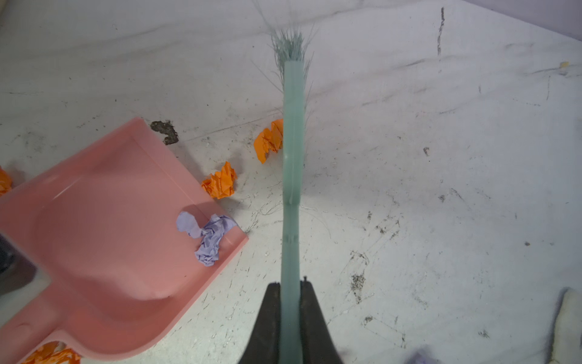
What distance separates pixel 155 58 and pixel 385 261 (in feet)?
1.080

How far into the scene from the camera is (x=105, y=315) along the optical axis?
166 millimetres

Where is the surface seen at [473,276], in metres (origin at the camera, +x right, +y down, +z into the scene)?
(0.216, 0.109, 0.237)

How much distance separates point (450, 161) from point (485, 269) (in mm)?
124

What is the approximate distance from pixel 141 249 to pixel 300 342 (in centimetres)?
18.3

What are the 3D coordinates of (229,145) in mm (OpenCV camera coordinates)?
(-63, -31, 223)

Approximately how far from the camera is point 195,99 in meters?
0.225

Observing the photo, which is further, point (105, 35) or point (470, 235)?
point (470, 235)

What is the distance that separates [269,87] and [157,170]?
145mm

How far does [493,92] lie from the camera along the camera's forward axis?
0.907 ft

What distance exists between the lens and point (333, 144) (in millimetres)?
238

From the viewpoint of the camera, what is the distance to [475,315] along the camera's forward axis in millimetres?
230

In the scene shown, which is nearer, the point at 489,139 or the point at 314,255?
the point at 314,255

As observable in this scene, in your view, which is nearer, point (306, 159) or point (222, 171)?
point (222, 171)

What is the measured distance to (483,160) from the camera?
0.260m

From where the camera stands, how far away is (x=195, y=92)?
22.6 cm

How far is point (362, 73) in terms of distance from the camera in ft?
0.838

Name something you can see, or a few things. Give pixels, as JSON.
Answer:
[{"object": "green brush", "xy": [292, 142]}]
